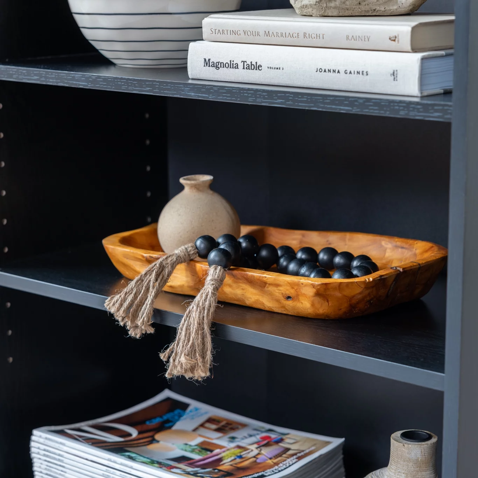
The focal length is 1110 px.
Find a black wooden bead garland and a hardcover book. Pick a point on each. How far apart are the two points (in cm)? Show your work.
Black wooden bead garland: pixel (206, 301), depth ≈ 114.4 cm
Hardcover book: pixel (323, 68), depth ≈ 105.0 cm
Offset across the image ≈ 25.2 cm
Depth offset = 114.4 − 105.0 = 9.4 cm
Distance = √(offset across the image² + depth offset²) = √(25.2² + 9.4²) = 26.9 cm
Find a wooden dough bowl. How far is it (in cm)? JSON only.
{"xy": [299, 291], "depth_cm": 114.7}
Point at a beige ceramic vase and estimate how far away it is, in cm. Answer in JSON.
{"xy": [196, 215], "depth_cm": 130.9}
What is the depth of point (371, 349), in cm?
107.8
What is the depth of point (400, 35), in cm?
100.5
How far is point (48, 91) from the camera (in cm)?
140.7
